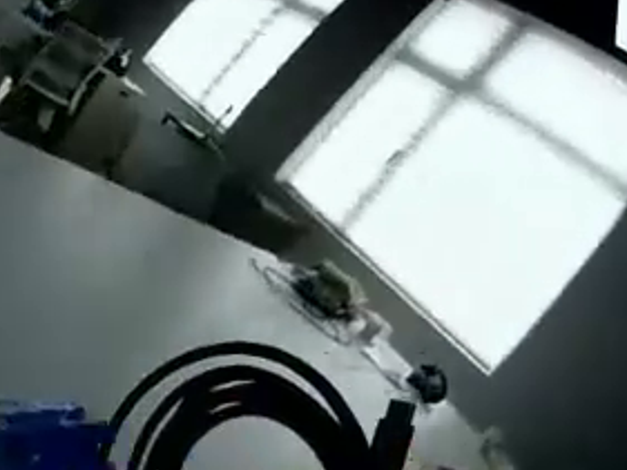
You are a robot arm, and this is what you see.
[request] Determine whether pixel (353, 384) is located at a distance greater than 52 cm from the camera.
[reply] yes
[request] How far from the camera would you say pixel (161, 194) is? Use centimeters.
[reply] 149.7 cm.
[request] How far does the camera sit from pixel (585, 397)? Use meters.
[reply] 1.785 m.
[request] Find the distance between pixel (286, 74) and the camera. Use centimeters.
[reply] I'd say 319.6 cm.
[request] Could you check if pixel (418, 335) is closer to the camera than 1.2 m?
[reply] no
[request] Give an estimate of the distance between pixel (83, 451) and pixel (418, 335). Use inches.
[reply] 81.5 in or so.
